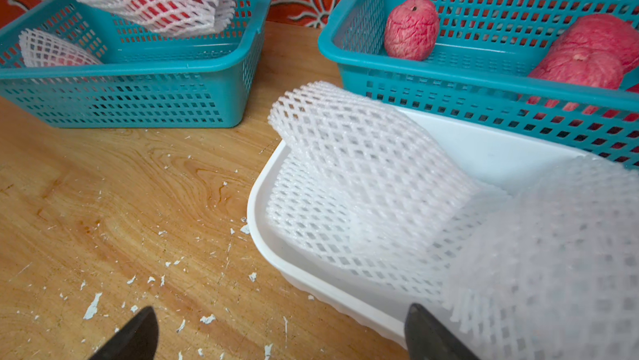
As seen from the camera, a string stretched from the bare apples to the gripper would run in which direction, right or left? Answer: Left.
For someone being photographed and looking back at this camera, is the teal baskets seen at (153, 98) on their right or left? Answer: Right.
